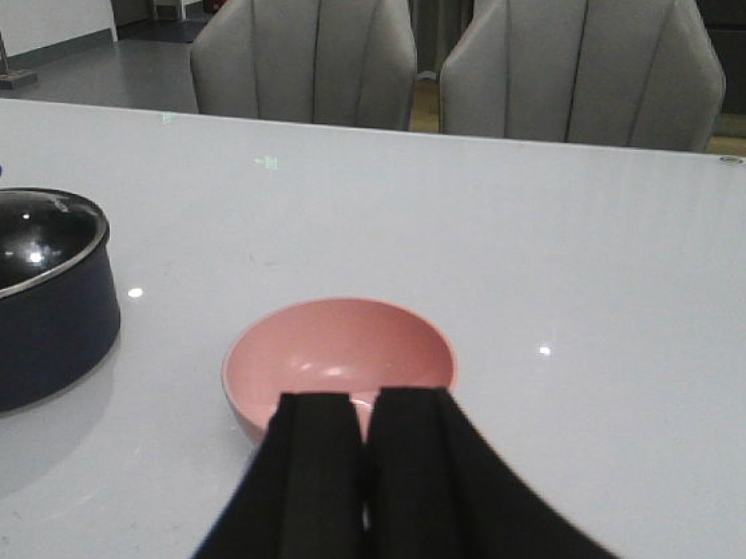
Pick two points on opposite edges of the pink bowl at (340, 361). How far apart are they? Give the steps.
True span ≈ 13.6 cm
Edges: (221, 373), (454, 361)
Span in the image = sqrt((454 - 221)^2 + (373 - 361)^2) = 233 px
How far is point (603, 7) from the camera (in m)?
1.220
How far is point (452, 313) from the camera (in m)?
0.527
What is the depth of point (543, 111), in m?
1.284
